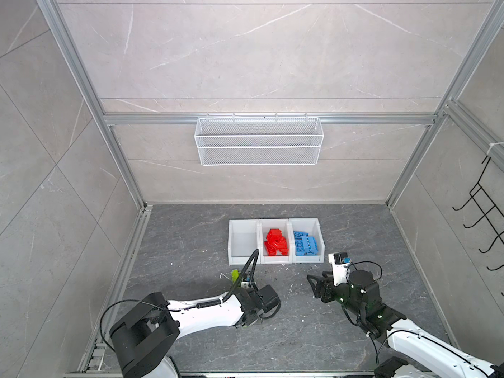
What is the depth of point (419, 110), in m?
0.934
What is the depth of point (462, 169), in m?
0.865
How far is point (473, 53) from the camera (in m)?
0.781
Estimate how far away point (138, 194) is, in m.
1.202
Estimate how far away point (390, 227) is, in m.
1.153
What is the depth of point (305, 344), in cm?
83.7
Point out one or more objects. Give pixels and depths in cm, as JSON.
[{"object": "blue brick", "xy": [306, 245], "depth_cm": 101.3}, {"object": "black wire hook rack", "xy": [478, 193], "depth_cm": 79.1}, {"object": "white wire mesh basket", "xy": [294, 143], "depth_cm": 90.3}]
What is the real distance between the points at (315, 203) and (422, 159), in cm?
46.0
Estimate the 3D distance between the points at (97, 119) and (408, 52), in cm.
103.9
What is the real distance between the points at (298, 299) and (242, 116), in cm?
67.9
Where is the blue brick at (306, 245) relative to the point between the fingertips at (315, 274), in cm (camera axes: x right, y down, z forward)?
0.6, -8.2, 17.1
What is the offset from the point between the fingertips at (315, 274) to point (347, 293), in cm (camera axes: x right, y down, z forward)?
5.7, 2.7, -12.9
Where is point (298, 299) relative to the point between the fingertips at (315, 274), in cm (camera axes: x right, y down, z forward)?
-3.9, 10.7, 9.0
